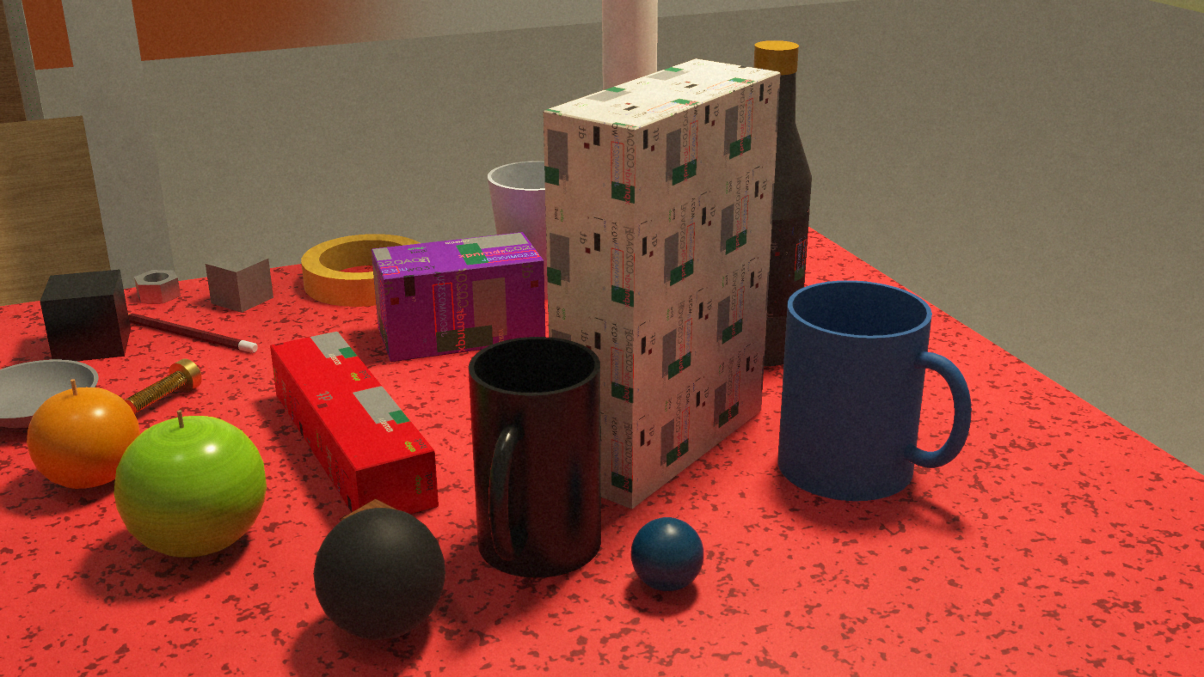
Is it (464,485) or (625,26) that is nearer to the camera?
(464,485)

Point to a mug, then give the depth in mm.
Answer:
[860,391], 742 mm

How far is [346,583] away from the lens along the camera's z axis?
2.038ft

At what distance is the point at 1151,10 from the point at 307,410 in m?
5.934

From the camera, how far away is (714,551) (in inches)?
28.58

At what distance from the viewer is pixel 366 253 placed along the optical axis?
1120mm

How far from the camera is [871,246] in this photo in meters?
3.152

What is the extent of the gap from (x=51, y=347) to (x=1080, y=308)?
2.367 metres

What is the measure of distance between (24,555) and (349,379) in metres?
0.220

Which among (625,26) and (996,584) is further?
(625,26)

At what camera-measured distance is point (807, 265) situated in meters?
1.119

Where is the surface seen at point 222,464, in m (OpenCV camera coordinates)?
(-0.208, 0.069, 0.694)

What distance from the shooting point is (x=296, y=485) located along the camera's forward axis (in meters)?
0.792

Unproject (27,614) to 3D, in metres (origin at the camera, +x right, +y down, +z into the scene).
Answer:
(-0.306, 0.147, 0.676)

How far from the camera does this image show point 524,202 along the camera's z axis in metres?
1.007

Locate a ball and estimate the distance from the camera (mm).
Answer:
(667,554), 670 mm

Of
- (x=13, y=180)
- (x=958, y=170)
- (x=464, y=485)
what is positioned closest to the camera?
(x=464, y=485)

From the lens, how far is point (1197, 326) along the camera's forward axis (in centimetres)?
271.6

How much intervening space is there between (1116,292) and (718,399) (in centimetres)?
233.8
